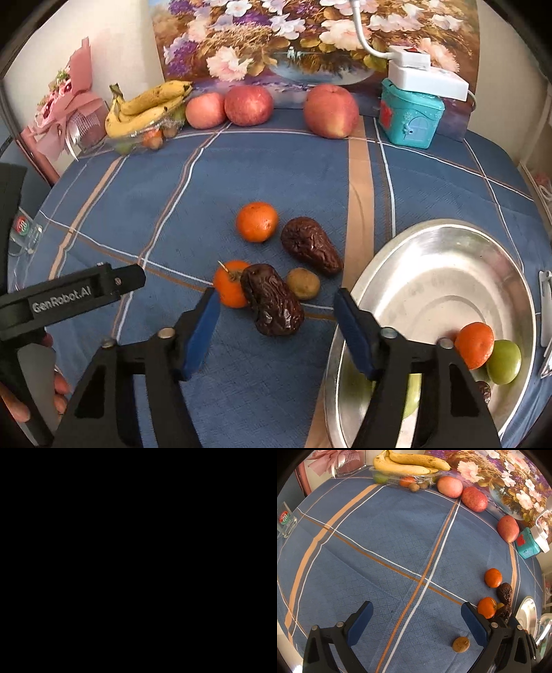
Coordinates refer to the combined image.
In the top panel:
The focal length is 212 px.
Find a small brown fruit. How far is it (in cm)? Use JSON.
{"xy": [303, 282], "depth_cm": 14.7}
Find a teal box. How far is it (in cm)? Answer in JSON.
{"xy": [408, 117], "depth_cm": 19.7}
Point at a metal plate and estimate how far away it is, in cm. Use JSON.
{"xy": [431, 272], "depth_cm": 14.7}
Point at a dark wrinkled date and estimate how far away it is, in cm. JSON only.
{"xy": [272, 304], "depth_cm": 12.1}
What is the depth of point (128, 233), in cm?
21.5
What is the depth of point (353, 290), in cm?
12.4
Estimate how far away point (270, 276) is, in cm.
12.4
